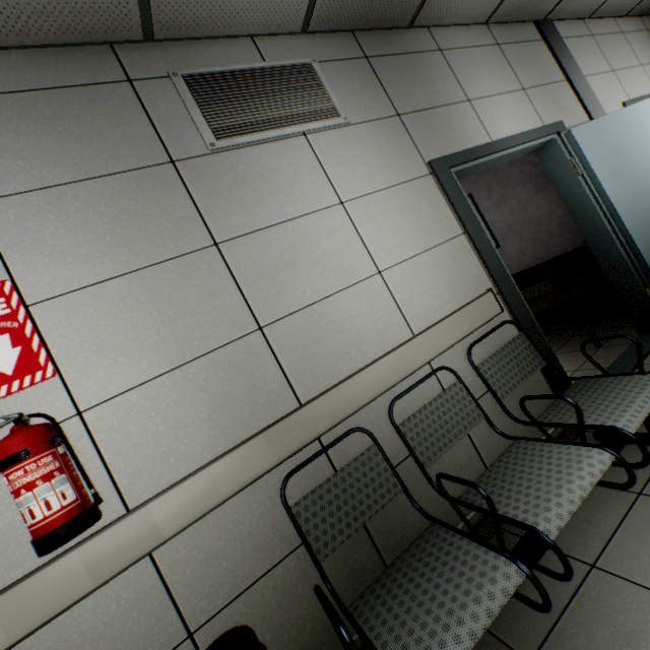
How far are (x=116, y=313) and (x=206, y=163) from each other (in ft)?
3.02

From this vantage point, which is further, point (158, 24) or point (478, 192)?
point (478, 192)

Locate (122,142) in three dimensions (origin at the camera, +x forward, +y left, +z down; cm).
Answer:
(161, 100, -90)

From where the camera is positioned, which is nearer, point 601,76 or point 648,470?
point 648,470

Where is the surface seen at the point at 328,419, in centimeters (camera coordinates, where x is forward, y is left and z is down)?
(161, -2, 47)

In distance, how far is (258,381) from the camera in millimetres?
1582

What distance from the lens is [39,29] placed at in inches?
58.8

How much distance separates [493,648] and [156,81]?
3.09 meters

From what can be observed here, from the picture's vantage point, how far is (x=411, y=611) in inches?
43.4

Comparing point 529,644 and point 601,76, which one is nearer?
point 529,644

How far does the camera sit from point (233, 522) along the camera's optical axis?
141 centimetres

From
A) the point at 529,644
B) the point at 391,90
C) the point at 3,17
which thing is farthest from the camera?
the point at 391,90

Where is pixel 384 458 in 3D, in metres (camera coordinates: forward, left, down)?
(1.62, -0.30, 0.67)

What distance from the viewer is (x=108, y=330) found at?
1406mm

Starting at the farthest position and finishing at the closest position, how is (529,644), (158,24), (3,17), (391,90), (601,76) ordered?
(601,76) → (391,90) → (158,24) → (3,17) → (529,644)

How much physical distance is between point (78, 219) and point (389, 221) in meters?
1.66

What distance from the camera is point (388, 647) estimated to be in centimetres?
103

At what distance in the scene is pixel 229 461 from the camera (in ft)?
4.63

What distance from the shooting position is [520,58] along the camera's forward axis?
3.13m

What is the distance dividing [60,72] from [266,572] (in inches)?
99.5

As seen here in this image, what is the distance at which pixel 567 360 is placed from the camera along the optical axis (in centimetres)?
347

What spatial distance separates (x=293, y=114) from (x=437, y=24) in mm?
1812

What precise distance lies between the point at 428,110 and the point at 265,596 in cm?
318
